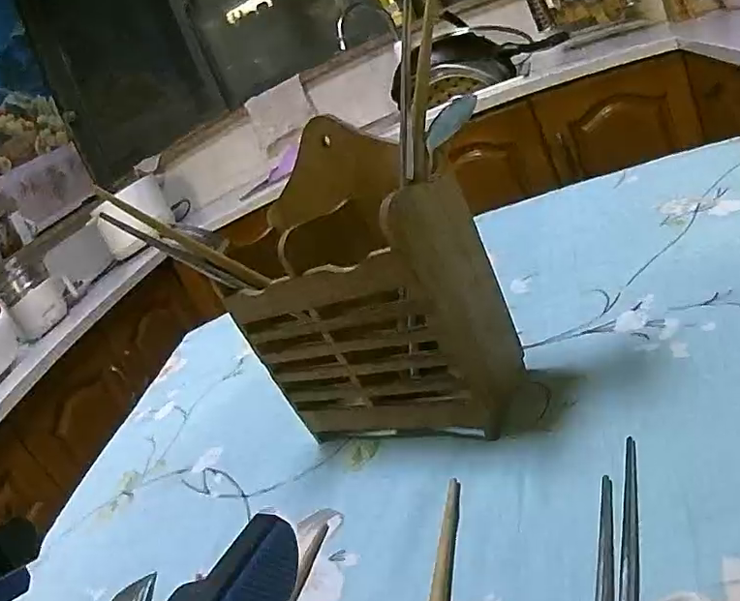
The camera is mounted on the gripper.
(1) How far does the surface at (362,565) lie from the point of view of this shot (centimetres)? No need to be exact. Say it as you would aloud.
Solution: twenty-seven centimetres
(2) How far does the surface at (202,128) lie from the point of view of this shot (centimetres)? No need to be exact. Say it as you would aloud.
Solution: two hundred thirteen centimetres
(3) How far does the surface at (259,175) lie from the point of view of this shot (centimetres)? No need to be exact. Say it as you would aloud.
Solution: two hundred seven centimetres
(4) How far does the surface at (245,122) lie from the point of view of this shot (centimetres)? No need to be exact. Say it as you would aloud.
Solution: two hundred three centimetres
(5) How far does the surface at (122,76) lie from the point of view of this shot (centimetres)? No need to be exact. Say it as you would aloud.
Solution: two hundred twenty-one centimetres
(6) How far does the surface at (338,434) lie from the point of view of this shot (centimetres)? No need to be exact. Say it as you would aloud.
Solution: thirty-nine centimetres
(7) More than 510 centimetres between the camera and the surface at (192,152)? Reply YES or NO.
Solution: NO
